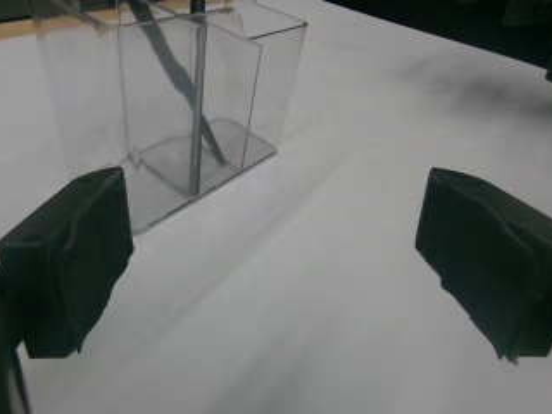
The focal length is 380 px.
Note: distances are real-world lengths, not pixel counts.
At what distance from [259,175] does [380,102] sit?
0.177 metres

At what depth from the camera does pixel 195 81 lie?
0.159 metres

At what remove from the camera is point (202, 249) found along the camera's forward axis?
189mm

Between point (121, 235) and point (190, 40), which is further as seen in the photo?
point (190, 40)

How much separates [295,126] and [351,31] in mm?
297

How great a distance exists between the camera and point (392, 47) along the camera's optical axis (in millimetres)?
495

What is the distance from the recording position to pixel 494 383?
163 mm

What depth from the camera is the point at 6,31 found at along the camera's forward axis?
0.388 meters

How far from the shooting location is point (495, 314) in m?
0.078

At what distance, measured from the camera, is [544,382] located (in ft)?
0.553

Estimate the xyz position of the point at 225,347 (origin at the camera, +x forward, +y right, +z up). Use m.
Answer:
(0.151, -0.021, -0.057)

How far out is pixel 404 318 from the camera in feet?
0.591

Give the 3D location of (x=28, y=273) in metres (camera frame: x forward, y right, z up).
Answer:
(0.063, -0.044, -0.012)

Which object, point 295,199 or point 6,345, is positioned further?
point 295,199

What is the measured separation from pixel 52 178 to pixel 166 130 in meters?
0.094

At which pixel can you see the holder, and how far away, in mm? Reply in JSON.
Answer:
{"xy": [169, 104], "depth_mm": 156}

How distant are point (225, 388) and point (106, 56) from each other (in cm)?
12.8

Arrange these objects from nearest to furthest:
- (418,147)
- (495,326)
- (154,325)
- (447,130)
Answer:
(495,326) → (154,325) → (418,147) → (447,130)
